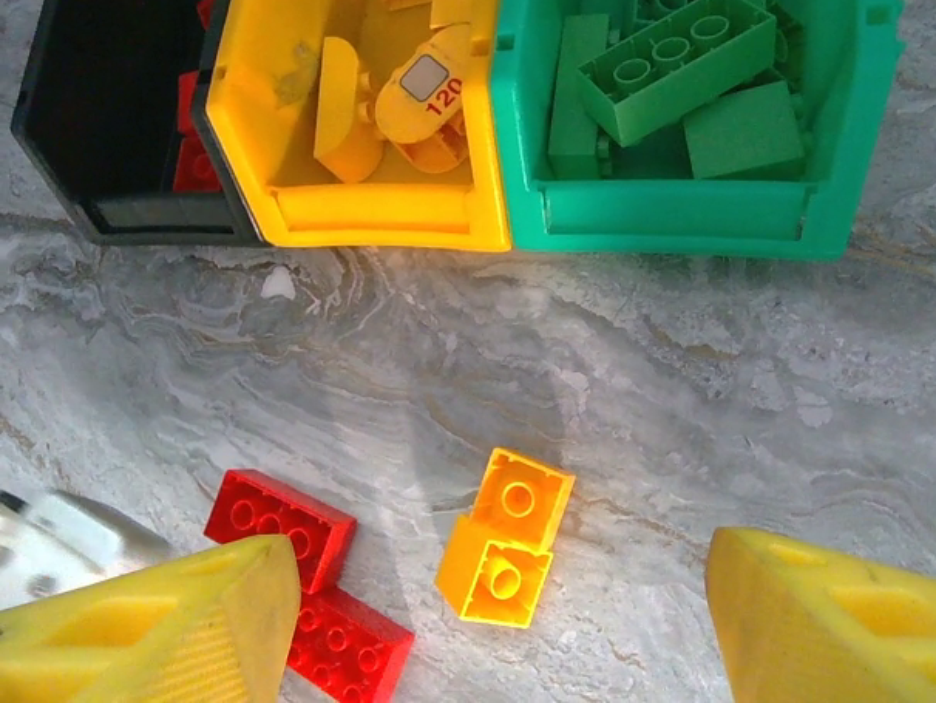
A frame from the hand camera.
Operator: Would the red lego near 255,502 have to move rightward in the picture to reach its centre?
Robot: Yes
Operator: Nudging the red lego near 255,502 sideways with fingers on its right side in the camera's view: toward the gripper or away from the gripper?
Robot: Away from the gripper
